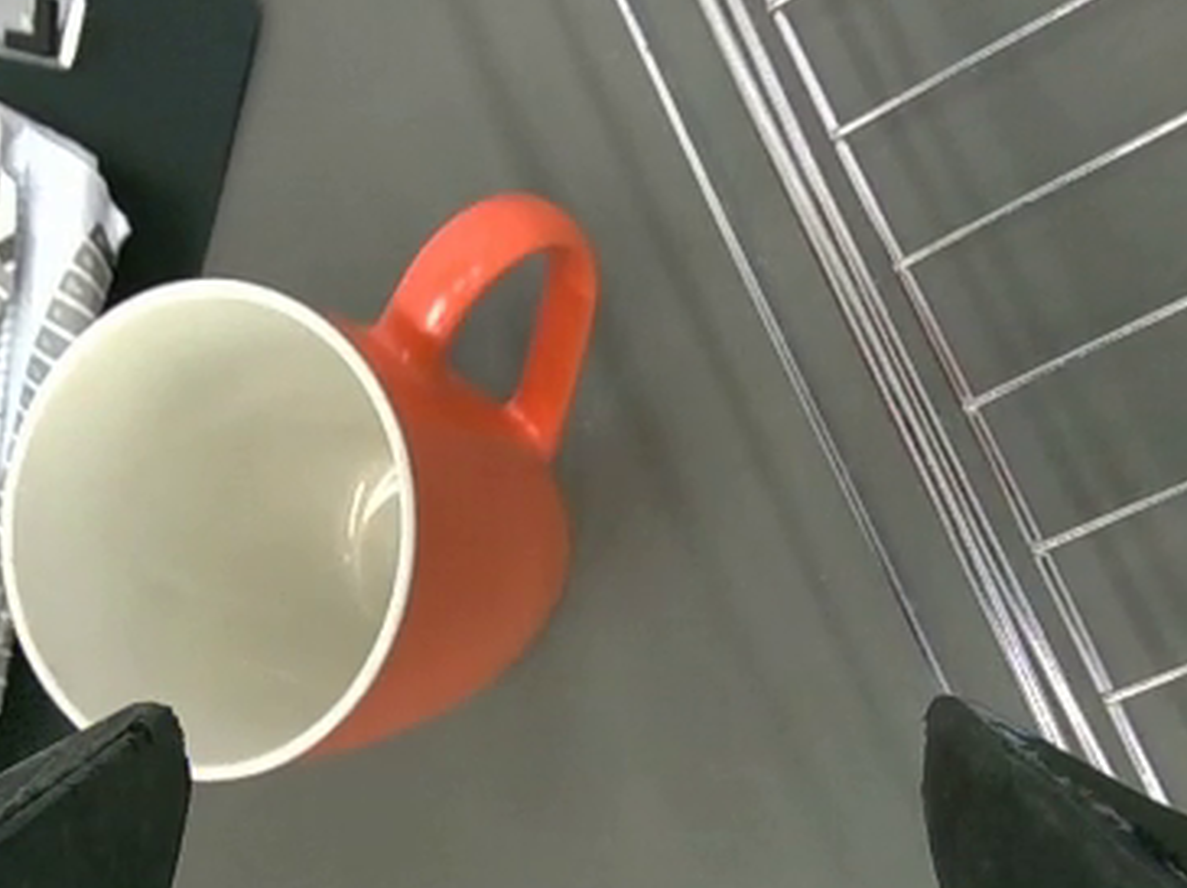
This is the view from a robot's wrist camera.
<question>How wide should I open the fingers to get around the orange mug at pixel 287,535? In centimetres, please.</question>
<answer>7.6 cm</answer>
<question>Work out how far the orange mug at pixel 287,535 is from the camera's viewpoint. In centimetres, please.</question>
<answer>28.9 cm</answer>
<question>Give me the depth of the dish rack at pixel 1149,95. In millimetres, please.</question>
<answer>249 mm</answer>
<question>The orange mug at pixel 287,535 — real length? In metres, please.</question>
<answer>0.113 m</answer>
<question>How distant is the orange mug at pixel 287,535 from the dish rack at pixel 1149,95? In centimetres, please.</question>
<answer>20.1 cm</answer>
